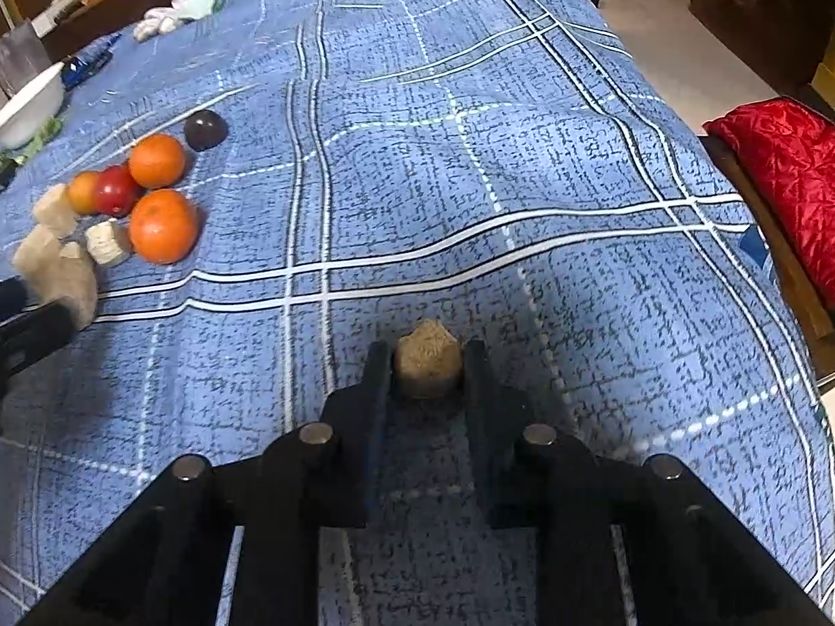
Operator: If I'm looking into the lens and want the fruit group @ 163,224 moved next to the lone pale chunk @ 427,357, do I move it to my left or right?
Robot: Left
Operator: To drag a cursor across this photo from the lone pale chunk @ 427,357 to the fruit group @ 163,224, which way would you move the mouse, left or right?
Robot: Left
